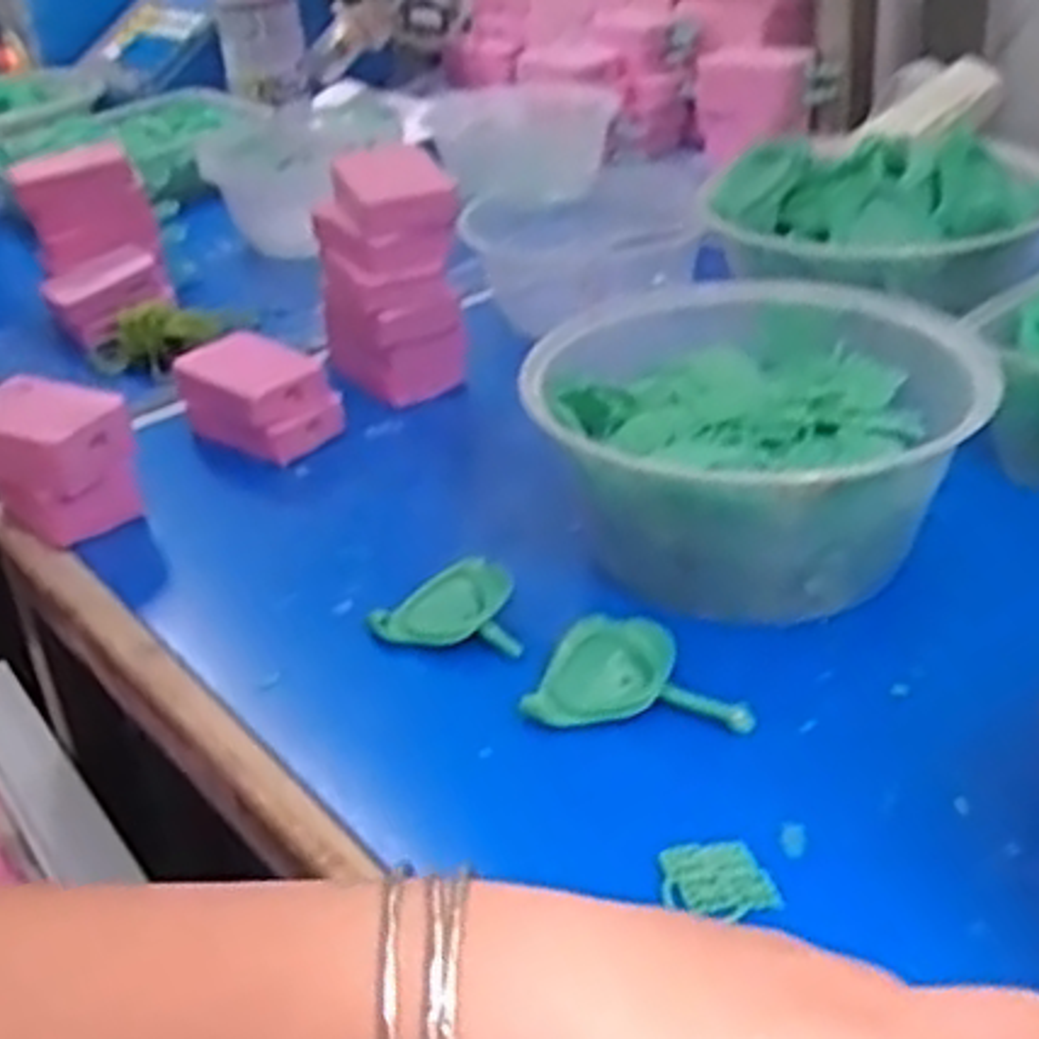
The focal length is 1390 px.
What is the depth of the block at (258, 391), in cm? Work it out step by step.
Edges: (173, 364), (343, 429)
True size ≈ 8.9 cm
Size in pixels = sqrt((343 - 173)^2 + (429 - 364)^2) = 182 px
Depth = focal length * true size / size in pixels = 1390 * 8.9 / 182 = 68.0 cm
